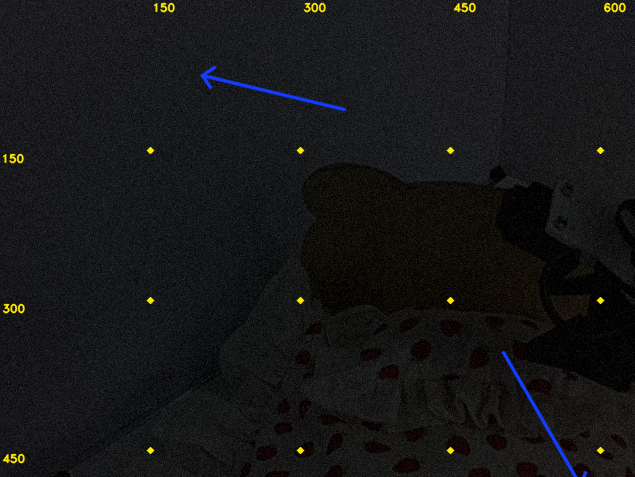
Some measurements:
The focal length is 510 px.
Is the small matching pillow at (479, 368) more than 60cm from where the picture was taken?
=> Nope.
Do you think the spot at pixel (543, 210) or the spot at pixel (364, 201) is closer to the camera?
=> The spot at pixel (543, 210).
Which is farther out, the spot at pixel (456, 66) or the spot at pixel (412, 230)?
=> The spot at pixel (456, 66).
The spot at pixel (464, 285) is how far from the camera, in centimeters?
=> About 45.8cm.
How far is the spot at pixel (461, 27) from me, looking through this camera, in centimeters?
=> About 69.9cm.
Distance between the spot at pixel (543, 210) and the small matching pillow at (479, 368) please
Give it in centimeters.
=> About 15.1cm.
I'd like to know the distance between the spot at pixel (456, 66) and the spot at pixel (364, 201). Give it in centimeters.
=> About 40.2cm.
